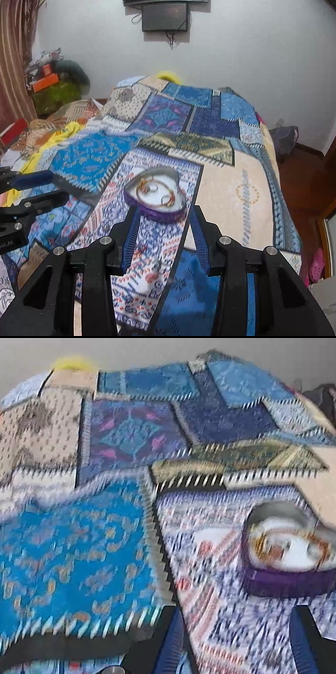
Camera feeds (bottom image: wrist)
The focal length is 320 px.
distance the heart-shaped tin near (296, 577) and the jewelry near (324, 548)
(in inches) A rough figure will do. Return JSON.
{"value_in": 2}

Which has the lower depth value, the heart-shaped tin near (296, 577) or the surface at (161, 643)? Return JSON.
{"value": "surface at (161, 643)"}

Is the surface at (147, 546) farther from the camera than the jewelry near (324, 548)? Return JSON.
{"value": true}

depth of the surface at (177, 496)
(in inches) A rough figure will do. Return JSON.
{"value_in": 13}

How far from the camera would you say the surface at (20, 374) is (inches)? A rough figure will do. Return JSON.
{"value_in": 50}

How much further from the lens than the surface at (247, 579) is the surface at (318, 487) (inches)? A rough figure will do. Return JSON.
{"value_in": 5}

